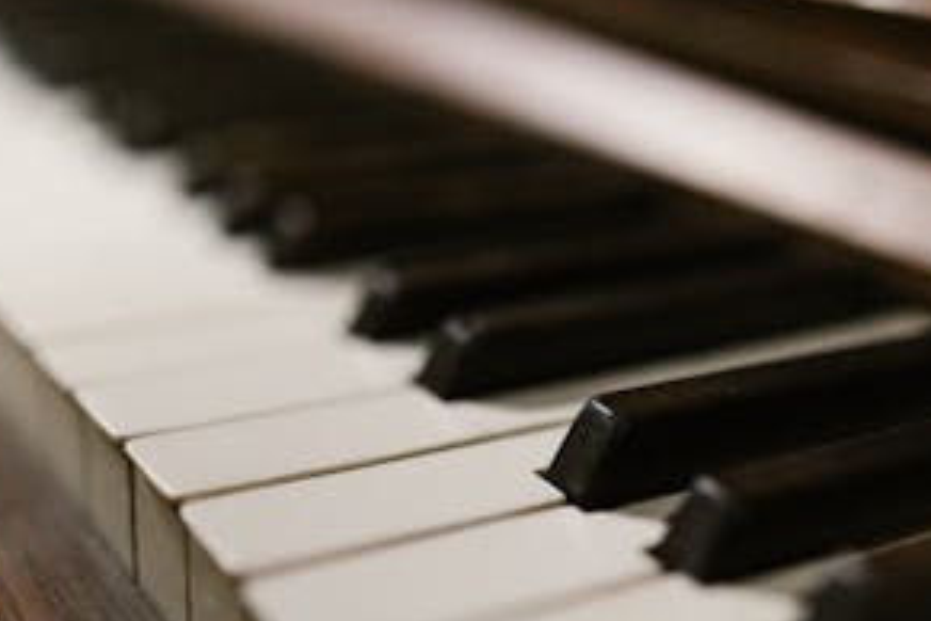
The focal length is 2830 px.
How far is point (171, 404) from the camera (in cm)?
48.9
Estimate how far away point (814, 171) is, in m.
0.587
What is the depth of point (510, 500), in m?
0.447
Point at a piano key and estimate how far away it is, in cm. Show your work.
Location: (430, 420)
Endpoints: (142, 472), (923, 324)
Size in pixels = √((923 − 142)² + (472 − 324)²) = 795 px
Actual size ≈ 13.3 cm
Distance from the camera = focal length × actual size ÷ size in pixels = 2830 × 13.3 ÷ 795 = 47.3 cm
